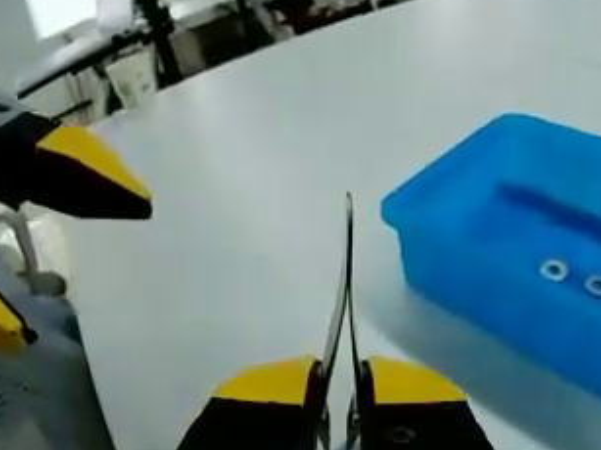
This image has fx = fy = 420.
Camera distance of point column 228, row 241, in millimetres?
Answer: 281
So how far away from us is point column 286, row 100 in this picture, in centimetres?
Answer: 47
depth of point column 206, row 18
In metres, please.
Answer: 1.84
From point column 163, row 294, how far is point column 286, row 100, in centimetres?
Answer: 30
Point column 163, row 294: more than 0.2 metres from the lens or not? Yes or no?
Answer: yes
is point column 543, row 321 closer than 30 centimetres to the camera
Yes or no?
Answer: yes
